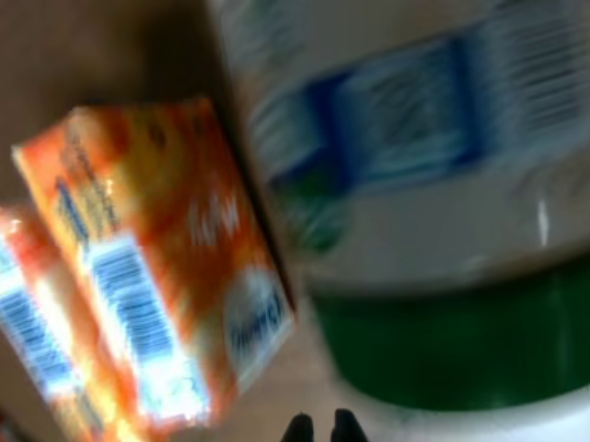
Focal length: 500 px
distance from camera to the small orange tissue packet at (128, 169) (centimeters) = 10.5
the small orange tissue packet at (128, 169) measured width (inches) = 2.0
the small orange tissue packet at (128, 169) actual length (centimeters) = 7.1
